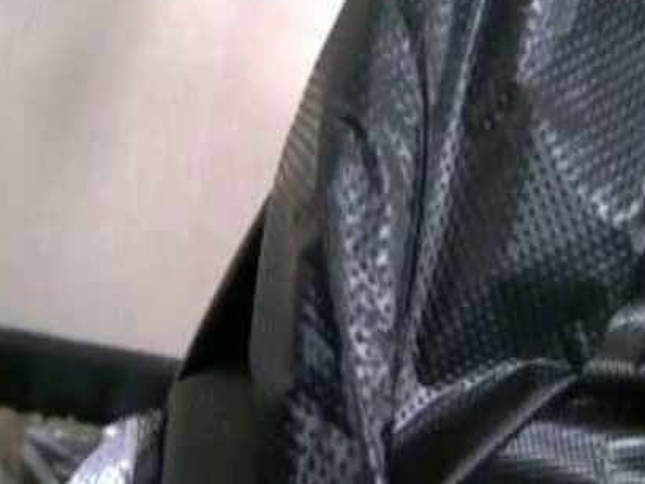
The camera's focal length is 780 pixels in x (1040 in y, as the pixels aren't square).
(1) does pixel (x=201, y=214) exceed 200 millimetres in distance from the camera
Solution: Yes.
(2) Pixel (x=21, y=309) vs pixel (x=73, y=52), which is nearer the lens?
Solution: Pixel (x=73, y=52).
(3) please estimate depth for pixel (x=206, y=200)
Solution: 443 millimetres.
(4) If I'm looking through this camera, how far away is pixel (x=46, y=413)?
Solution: 494 millimetres.
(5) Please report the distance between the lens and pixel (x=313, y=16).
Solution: 400 millimetres.
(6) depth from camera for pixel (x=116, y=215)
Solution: 435 millimetres.
